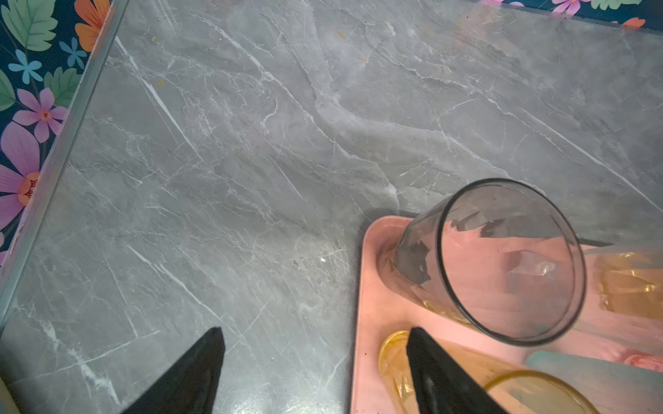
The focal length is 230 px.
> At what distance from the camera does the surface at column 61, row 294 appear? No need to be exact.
approx. 23 cm
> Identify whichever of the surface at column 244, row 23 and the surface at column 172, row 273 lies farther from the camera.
the surface at column 244, row 23
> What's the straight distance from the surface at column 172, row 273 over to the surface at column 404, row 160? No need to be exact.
approx. 29 cm
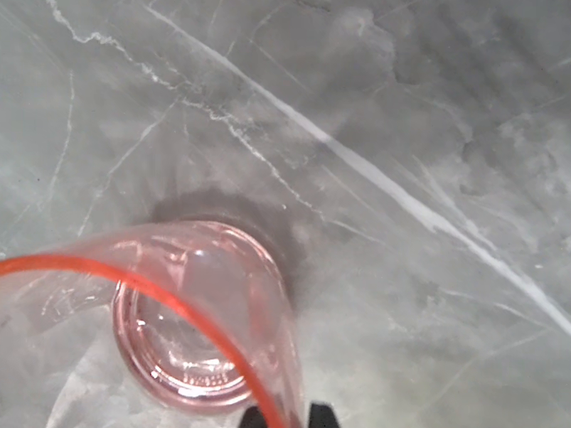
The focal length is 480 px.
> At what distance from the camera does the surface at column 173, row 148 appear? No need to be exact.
approx. 17 cm
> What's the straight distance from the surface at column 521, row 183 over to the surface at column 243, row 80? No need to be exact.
approx. 10 cm
